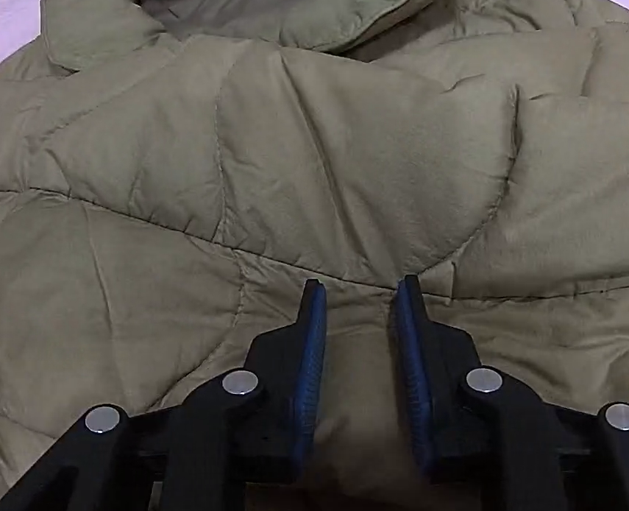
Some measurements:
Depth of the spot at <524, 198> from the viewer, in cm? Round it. 11cm
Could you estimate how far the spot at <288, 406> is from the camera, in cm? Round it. 8cm
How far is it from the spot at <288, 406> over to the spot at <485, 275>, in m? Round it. 0.06m
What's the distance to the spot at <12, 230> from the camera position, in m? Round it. 0.13m
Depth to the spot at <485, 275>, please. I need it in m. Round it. 0.10m
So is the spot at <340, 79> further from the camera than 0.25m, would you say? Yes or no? no
